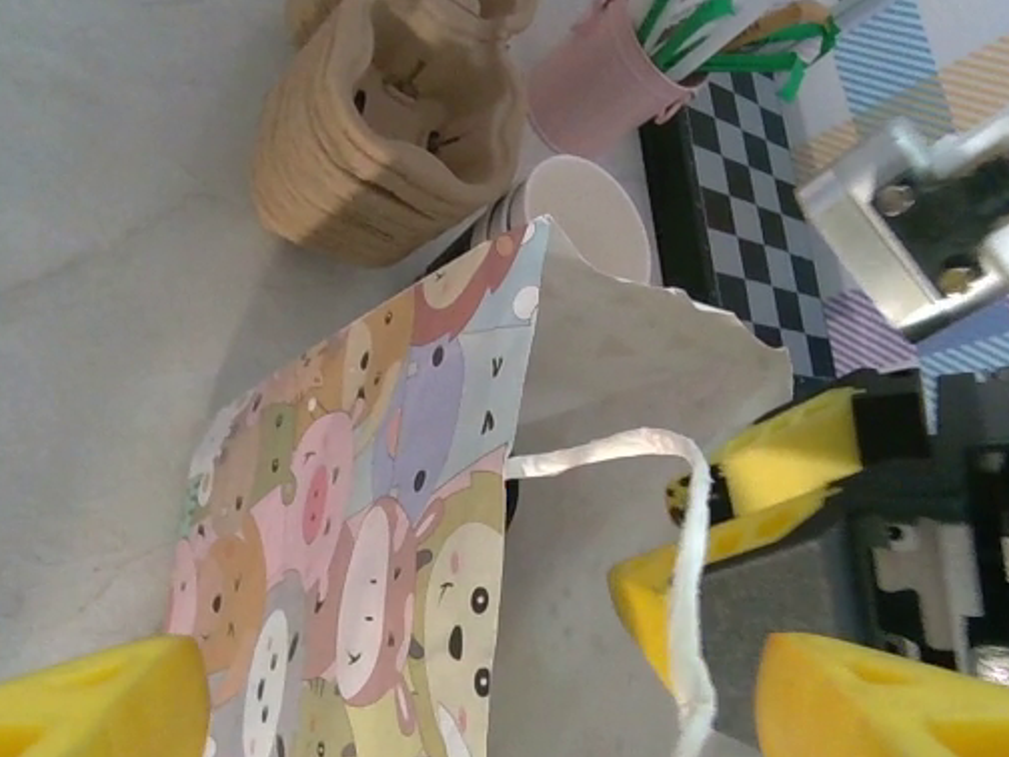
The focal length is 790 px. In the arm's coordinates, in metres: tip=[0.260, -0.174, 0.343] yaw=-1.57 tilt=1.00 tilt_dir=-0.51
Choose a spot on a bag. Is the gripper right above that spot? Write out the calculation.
Bag: pixel (341, 565)
Spot straight below the gripper: (22, 685)
Error right in the image ~ 0.046 m
Error up in the image ~ 0.031 m
Image right, in the arm's axes = (cos(yaw), sin(yaw)) = (cos(-1.57), sin(-1.57)) = (0.001, -1.000)
Image up, in the arm's axes = (-sin(yaw), cos(yaw)) = (1.000, 0.001)
Move = error right * image right + error up * image up = 0.046 * (0.001, -1.000) + 0.031 * (1.000, 0.001) = (0.031, -0.046) m
New position = tip + move = (0.260, -0.174) + (0.031, -0.046) = (0.291, -0.220) m
Distance to move = sqrt(0.031**2 + (-0.046)**2) = 0.055 m
Lined up (within 0.02 m)? 0.055 >= 0.02, so no
